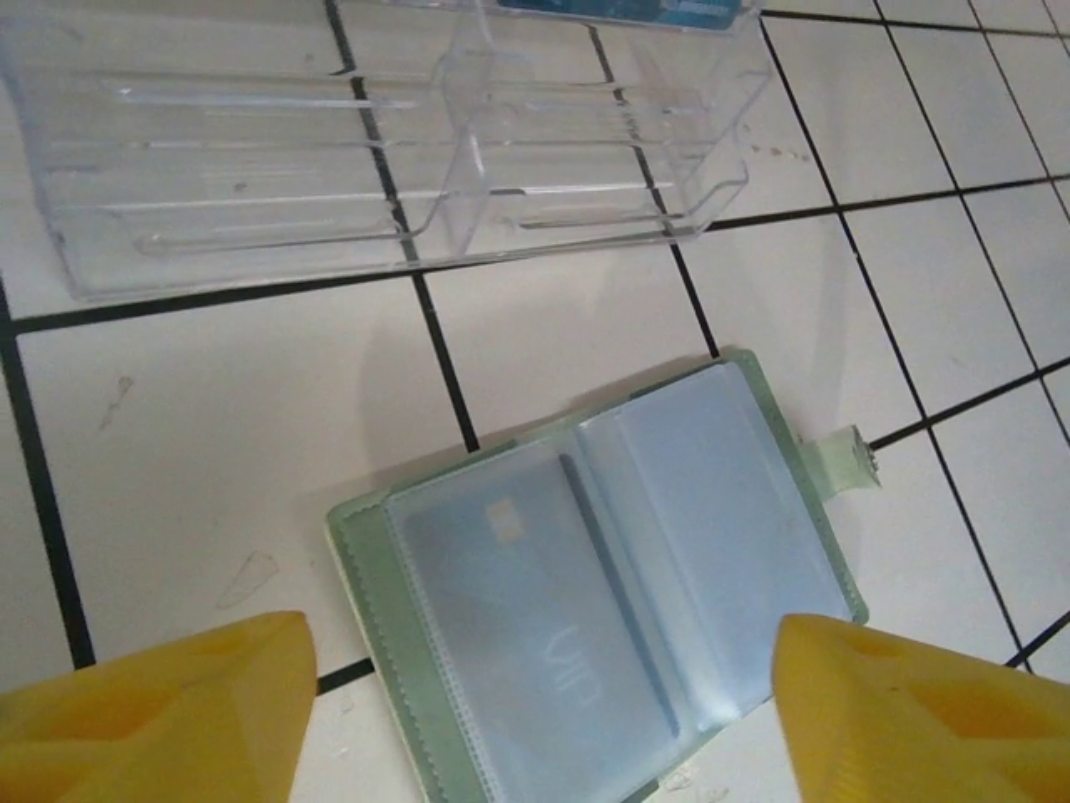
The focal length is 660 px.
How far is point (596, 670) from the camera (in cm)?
17.7
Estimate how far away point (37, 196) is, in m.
0.157
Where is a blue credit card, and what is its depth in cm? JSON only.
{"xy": [540, 644], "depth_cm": 17.3}
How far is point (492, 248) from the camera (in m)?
0.207
